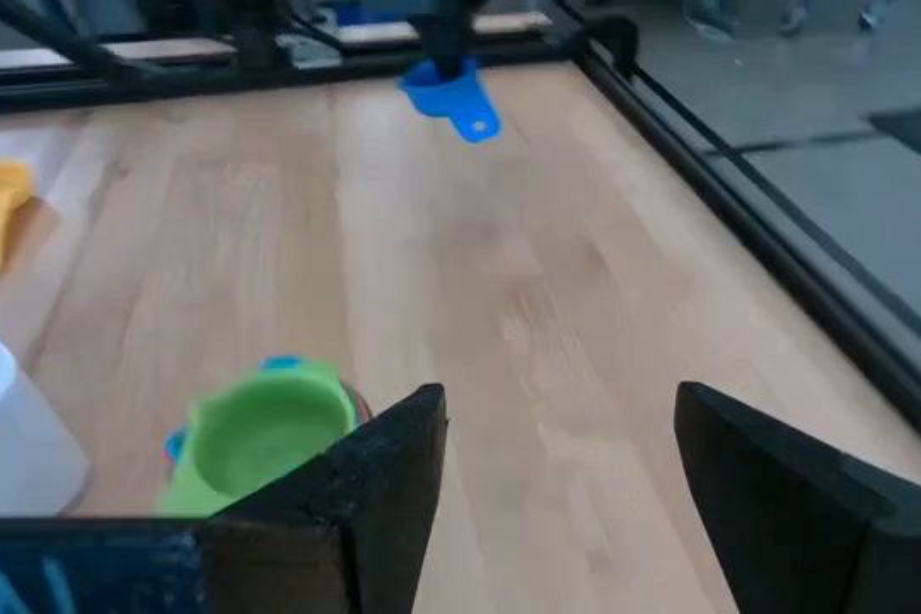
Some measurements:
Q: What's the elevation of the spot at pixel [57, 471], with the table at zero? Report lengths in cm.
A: 2.5
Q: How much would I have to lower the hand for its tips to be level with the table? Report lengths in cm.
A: 17.5
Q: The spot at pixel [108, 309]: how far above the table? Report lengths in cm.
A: 0.0
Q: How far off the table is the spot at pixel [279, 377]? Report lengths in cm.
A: 6.6
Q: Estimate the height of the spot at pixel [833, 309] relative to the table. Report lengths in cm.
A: 1.7
